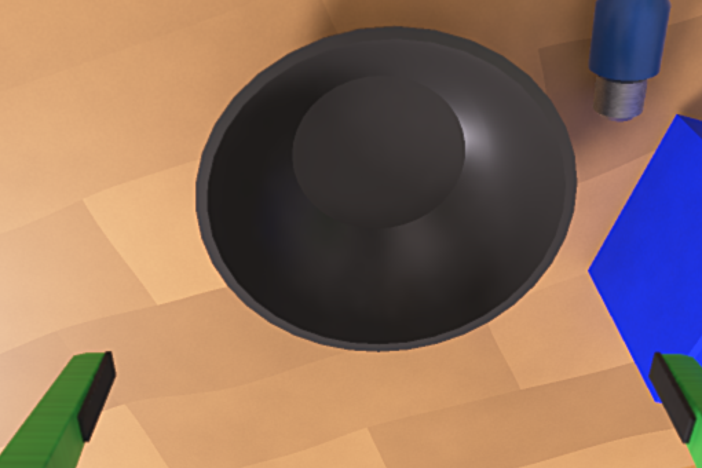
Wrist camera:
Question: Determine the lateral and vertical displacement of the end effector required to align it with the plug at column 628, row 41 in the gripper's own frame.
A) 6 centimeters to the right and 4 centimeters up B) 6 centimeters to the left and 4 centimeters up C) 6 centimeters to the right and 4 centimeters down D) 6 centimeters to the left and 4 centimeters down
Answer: A

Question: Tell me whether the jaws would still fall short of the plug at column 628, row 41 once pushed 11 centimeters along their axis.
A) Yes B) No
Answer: B

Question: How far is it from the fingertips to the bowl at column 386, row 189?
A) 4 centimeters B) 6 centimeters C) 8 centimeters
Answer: C

